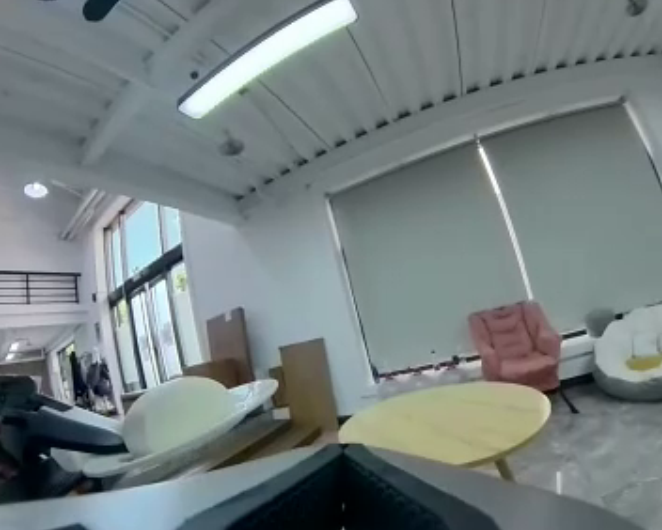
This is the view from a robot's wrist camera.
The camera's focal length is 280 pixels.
Comparing the surface at (420,418) with the surface at (177,235), the nearer to the camera is the surface at (420,418).
In the real scene, the surface at (480,100) and the surface at (520,459) are separated by 2.99 metres, point to point.
From where the picture was taken, the surface at (520,459) is about 1.21 metres away.
The distance from the camera to the surface at (480,100) is 2.41 metres.
